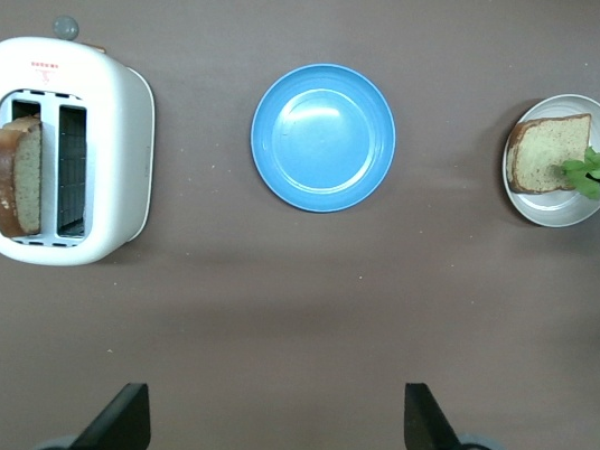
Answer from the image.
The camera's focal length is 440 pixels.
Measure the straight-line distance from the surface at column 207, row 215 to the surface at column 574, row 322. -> That's roughly 63.2 cm.
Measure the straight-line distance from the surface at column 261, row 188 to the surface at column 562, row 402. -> That's roughly 64.4 cm.
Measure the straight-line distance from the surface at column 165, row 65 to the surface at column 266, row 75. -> That's roughly 13.4 cm.
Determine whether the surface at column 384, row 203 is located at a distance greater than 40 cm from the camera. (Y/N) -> Y
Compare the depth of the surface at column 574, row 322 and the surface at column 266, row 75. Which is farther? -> It would be the surface at column 574, row 322.
